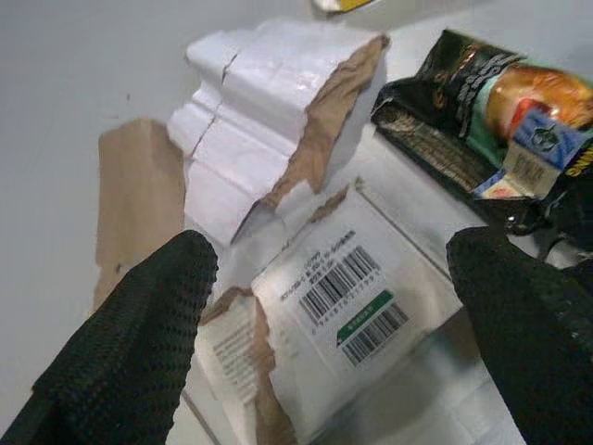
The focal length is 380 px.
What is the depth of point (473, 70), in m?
0.148
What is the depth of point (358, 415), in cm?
13.6
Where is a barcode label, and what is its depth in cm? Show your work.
Location: (390, 320)
Edge pixels: (348, 358), (402, 310)
Span in pixels = √((402 - 348)² + (358 - 310)²) = 72 px
Real span ≈ 2.6 cm
Distance = focal length × real span / span in pixels = 380 × 2.6 / 72 = 13.7 cm
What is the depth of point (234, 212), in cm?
19.2
